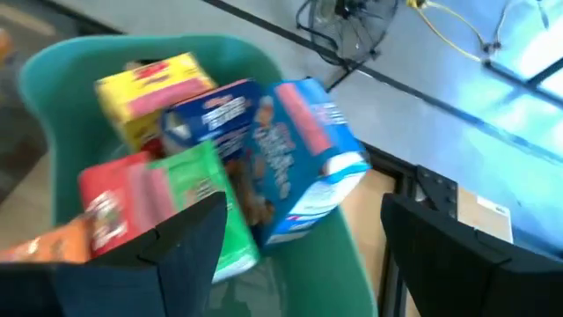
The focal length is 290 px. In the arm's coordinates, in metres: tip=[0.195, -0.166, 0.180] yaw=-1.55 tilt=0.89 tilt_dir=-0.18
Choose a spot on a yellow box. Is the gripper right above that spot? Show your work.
Yellow box: at (137, 92)
Going straight down, the gripper lands at: (242, 271)
Gap right in the image ~ -0.094 m
Gap up in the image ~ 0.096 m
Image right, in the arm's axes = (cos(yaw), sin(yaw)) = (cos(-1.55), sin(-1.55)) = (0.021, -1.000)
Image up, in the arm's axes = (-sin(yaw), cos(yaw)) = (1.000, 0.021)
Move = gap right * image right + gap up * image up = -0.094 * (0.021, -1.000) + 0.096 * (1.000, 0.021) = (0.094, 0.096) m
Target = tip + move = (0.195, -0.166) + (0.094, 0.096) = (0.289, -0.070) m
Distance to move = sqrt(0.094**2 + 0.096**2) = 0.134 m
Lined up (within 0.02 m)? 0.134 >= 0.02, so no
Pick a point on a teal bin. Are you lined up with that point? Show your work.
Teal bin: at (308, 282)
Going straight down, the gripper lands at: (242, 271)
Gap right in the image ~ 0.051 m
Gap up in the image ~ -0.012 m
Image right, in the arm's axes = (cos(yaw), sin(yaw)) = (cos(-1.55), sin(-1.55)) = (0.021, -1.000)
Image up, in the arm's axes = (-sin(yaw), cos(yaw)) = (1.000, 0.021)
Move = gap right * image right + gap up * image up = 0.051 * (0.021, -1.000) + (-0.012) * (1.000, 0.021) = (-0.011, -0.051) m
Target = tip + move = (0.195, -0.166) + (-0.011, -0.051) = (0.184, -0.217) m
Distance to move = sqrt((-0.011)**2 + (-0.051)**2) = 0.052 m
Lined up (within 0.02 m)? 0.052 >= 0.02, so no
